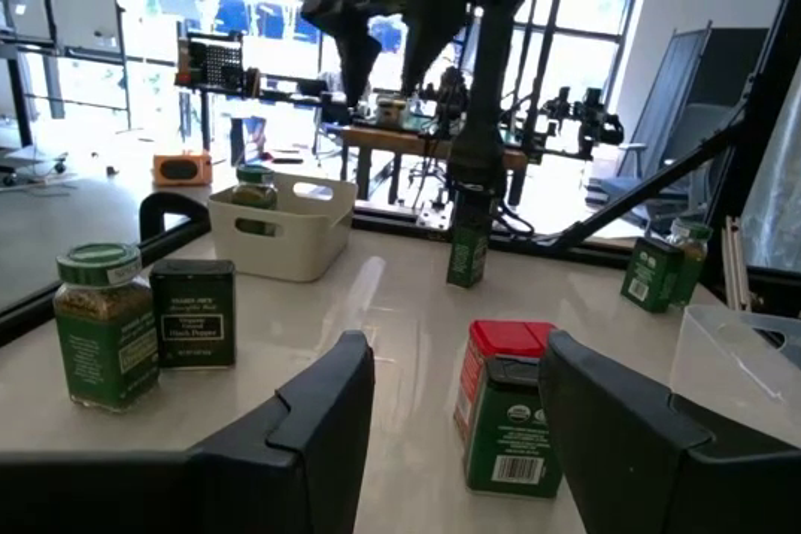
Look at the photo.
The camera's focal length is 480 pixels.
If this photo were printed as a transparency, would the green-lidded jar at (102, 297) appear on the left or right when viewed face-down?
right
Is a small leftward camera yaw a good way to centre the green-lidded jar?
yes
